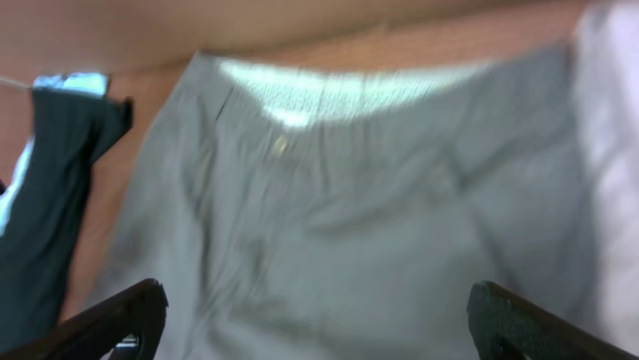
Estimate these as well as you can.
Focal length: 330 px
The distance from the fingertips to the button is 10.8 inches.
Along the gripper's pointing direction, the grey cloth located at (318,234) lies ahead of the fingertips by 7.5 inches.
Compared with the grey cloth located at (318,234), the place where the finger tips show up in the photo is lower.
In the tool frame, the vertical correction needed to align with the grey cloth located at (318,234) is 4.2 inches down.
